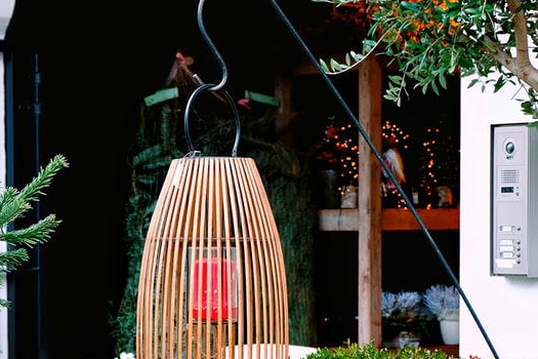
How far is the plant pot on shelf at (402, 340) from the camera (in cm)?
1139.0
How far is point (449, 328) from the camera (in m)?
11.28
